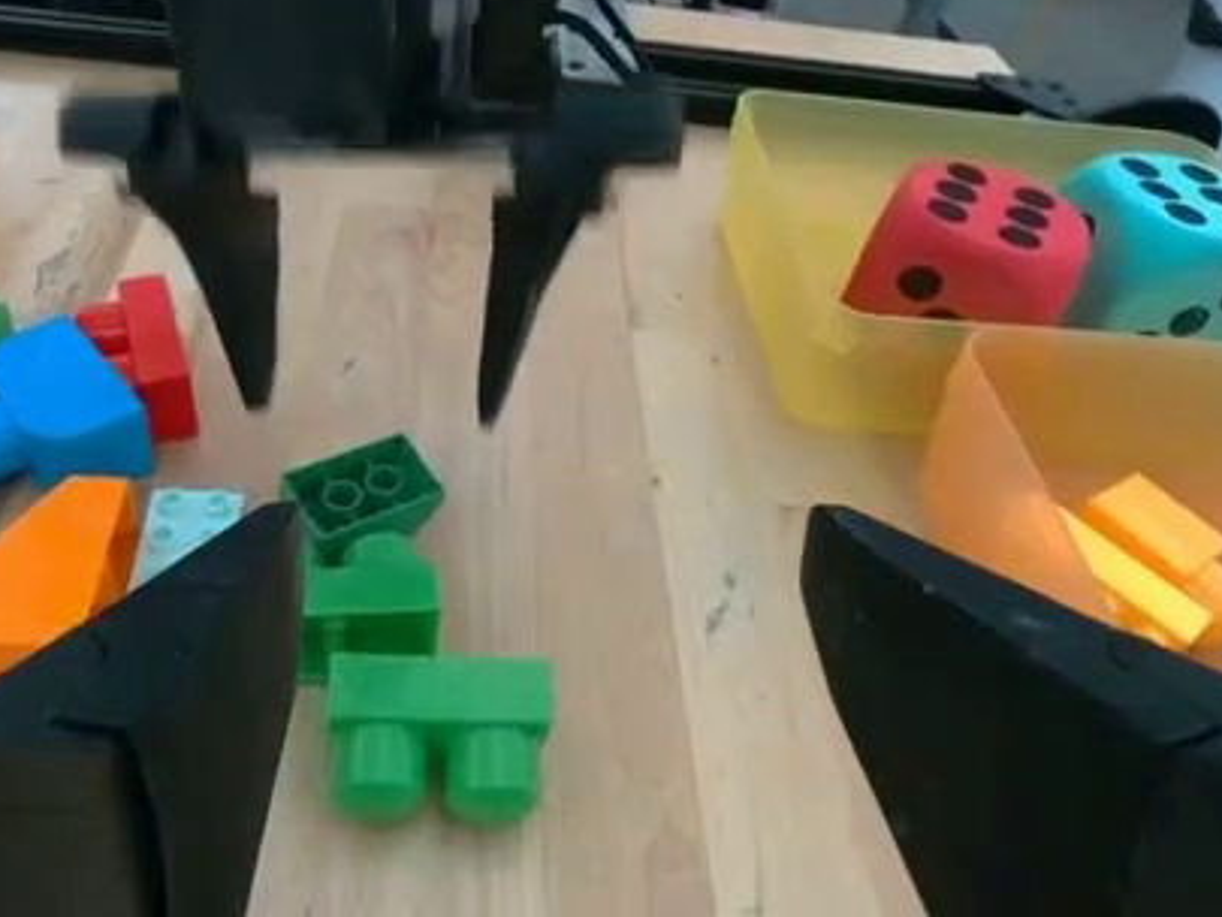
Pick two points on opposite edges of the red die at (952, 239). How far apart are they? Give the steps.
Actual span ≈ 8.2 cm
Edges: (873, 233), (1089, 251)
Span in the image = √((1089 − 873)² + (251 − 233)²) = 217 px
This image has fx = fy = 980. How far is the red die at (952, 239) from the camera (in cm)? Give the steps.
Distance from the camera = focal length × actual span / span in the image = 980 × 8.2 / 217 = 37.0 cm
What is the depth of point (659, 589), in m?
0.342
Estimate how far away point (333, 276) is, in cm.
45.4
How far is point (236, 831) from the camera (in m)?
0.083
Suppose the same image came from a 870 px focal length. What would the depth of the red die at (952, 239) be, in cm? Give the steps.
Distance from the camera = focal length × actual span / span in the image = 870 × 8.2 / 217 = 32.9 cm
